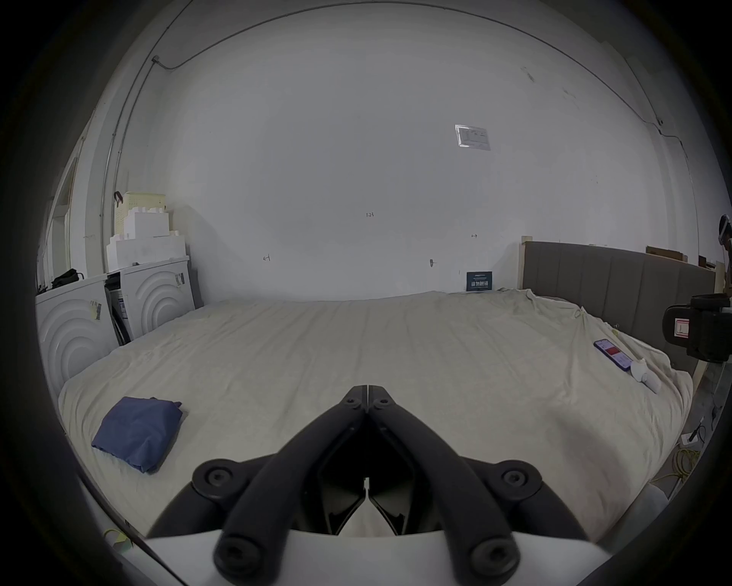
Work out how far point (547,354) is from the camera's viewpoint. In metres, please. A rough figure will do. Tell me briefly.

I'd estimate 0.45 metres.

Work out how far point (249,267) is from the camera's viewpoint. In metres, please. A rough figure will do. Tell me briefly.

I'd estimate 1.24 metres.

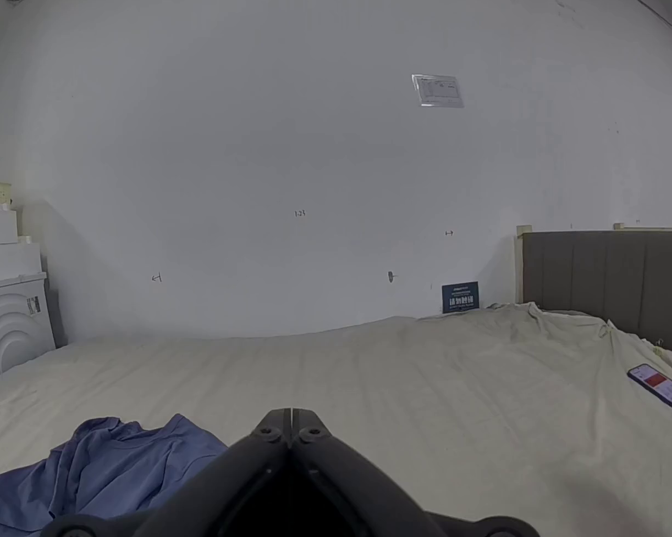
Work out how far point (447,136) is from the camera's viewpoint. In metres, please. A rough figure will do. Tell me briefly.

I'd estimate 1.24 metres.

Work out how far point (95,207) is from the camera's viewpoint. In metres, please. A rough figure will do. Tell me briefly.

I'd estimate 1.12 metres.

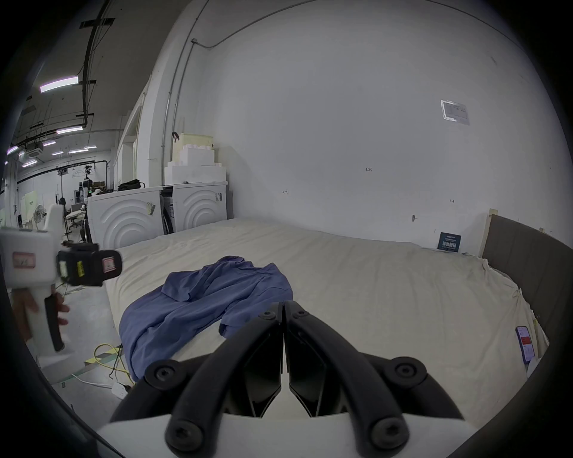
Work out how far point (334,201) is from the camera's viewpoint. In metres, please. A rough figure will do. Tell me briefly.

I'd estimate 1.18 metres.

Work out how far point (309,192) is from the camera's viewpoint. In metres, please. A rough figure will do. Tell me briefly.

I'd estimate 1.26 metres.

